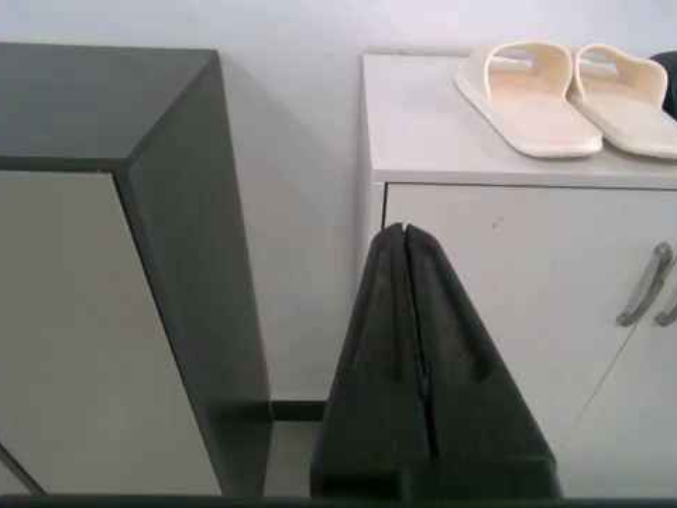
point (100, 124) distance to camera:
0.333 metres
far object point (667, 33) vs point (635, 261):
point (667, 33)
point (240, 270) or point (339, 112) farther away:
point (240, 270)
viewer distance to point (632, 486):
0.625 metres
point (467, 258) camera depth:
0.339 metres
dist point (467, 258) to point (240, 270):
0.361 metres
